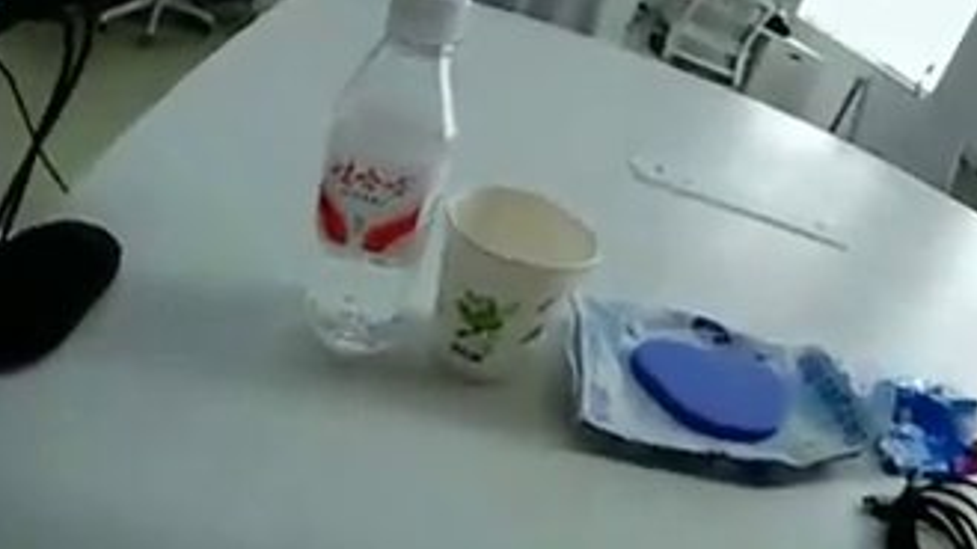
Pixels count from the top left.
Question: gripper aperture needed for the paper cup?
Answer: Approximately 2.3 inches

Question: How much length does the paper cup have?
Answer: Approximately 3.6 inches

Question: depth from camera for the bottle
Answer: Approximately 9.0 inches

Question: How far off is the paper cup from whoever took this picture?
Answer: Approximately 11.9 inches

